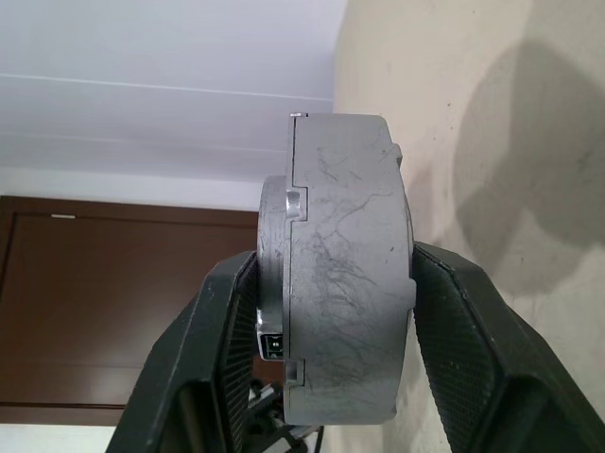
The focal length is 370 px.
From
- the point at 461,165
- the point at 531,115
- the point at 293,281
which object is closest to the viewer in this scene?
the point at 293,281

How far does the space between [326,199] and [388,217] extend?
0.049 feet

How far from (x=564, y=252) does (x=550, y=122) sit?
0.05 metres

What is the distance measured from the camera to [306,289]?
84 mm

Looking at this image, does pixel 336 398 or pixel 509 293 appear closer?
pixel 336 398

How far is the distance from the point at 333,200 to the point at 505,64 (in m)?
0.13

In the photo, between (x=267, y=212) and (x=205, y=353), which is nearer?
(x=205, y=353)

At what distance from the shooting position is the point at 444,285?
76 millimetres

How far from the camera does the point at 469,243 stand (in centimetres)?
18.5

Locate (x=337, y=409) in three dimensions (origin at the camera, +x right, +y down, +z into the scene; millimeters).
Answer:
(10, 48, 96)

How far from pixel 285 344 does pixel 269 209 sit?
0.04 m

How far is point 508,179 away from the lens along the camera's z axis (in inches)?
6.18

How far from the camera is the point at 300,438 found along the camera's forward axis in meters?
0.25

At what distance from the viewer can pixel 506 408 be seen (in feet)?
0.20

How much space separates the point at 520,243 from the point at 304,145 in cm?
10.0

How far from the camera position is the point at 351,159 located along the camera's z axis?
9.9 cm

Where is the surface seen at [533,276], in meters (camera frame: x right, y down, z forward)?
(0.087, 0.019, 0.136)

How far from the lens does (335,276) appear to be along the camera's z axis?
0.08 metres

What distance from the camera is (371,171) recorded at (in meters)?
0.10

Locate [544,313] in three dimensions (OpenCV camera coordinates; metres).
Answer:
(0.086, 0.031, 0.128)

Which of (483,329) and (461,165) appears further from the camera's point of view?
(461,165)

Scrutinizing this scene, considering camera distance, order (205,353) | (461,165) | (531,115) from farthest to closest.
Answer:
(461,165)
(531,115)
(205,353)
